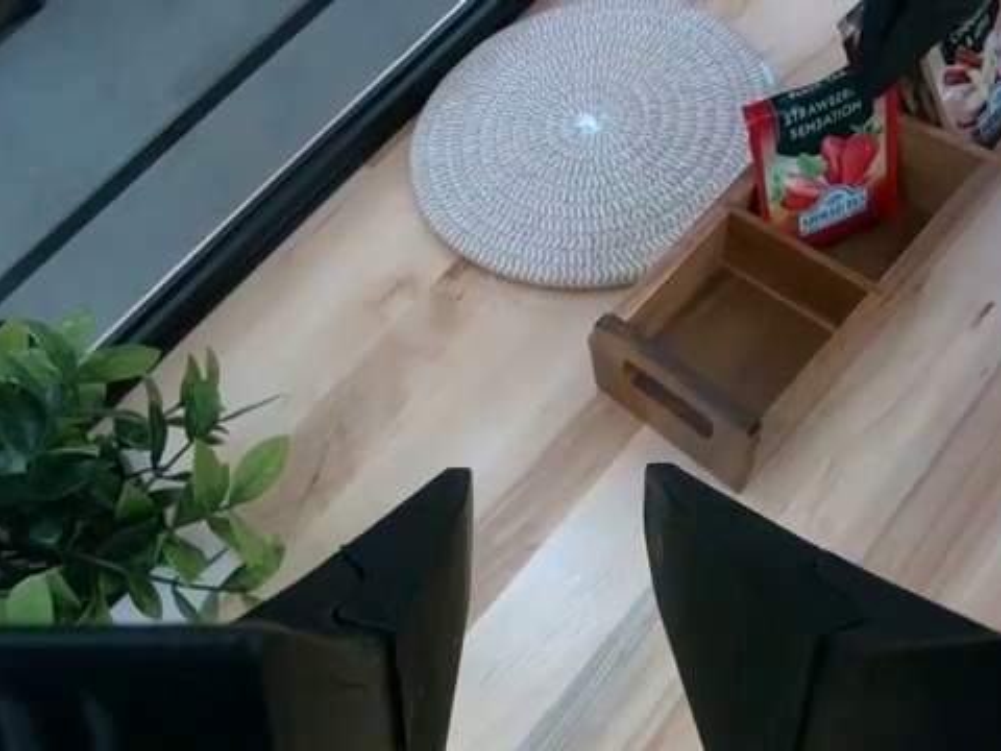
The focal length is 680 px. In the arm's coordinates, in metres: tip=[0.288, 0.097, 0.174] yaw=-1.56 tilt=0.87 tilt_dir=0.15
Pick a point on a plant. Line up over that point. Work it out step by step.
Plant: pixel (17, 459)
Going straight down, the gripper lands at: (602, 650)
Error right in the picture ≈ -0.174 m
Error up in the picture ≈ 0.044 m
Picture right, in the arm's axes = (cos(yaw), sin(yaw)) = (cos(-1.56), sin(-1.56)) = (0.011, -1.000)
Picture up, in the arm's axes = (-sin(yaw), cos(yaw)) = (1.000, 0.011)
Move = error right · picture right + error up · picture up = -0.174 · (0.011, -1.000) + 0.044 · (1.000, 0.011) = (0.042, 0.174) m
Goal = tip + move = (0.288, 0.097) + (0.042, 0.174) = (0.330, 0.271) m
Distance to move = √(0.042² + 0.174²) = 0.179 m
Already lined up (within 0.02 m)? 0.179 ≥ 0.02, so no
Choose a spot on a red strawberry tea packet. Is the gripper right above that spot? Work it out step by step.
Red strawberry tea packet: pixel (826, 155)
Going straight down, the gripper lands at: (602, 650)
Error right in the picture ≈ 0.108 m
Error up in the picture ≈ 0.179 m
Picture right, in the arm's axes = (cos(yaw), sin(yaw)) = (cos(-1.56), sin(-1.56)) = (0.011, -1.000)
Picture up, in the arm's axes = (-sin(yaw), cos(yaw)) = (1.000, 0.011)
Move = error right · picture right + error up · picture up = 0.108 · (0.011, -1.000) + 0.179 · (1.000, 0.011) = (0.180, -0.106) m
Goal = tip + move = (0.288, 0.097) + (0.180, -0.106) = (0.468, -0.009) m
Distance to move = √(0.180² + (-0.106)²) = 0.209 m
Lined up (within 0.02 m)? 0.209 ≥ 0.02, so no
